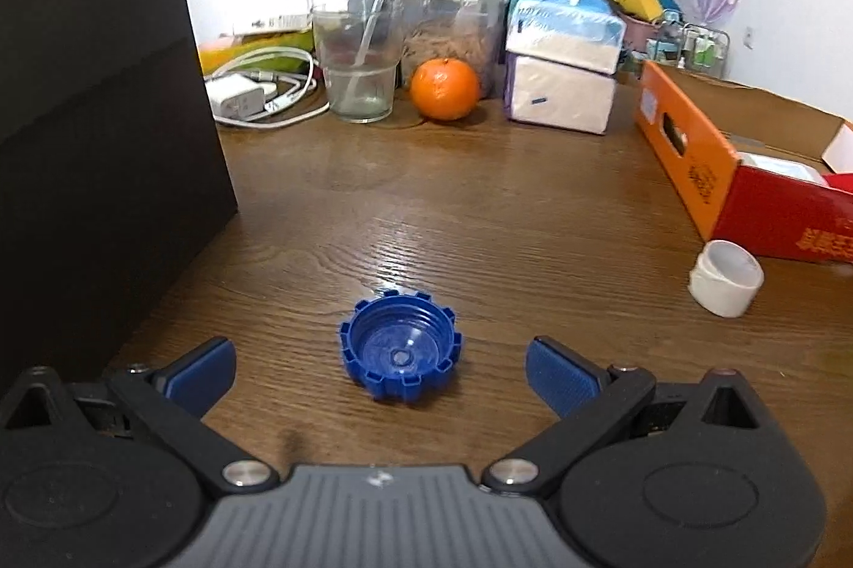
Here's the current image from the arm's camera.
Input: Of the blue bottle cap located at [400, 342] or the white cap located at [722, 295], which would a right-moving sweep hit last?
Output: the white cap
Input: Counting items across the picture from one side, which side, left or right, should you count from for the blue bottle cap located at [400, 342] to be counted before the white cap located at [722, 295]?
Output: left
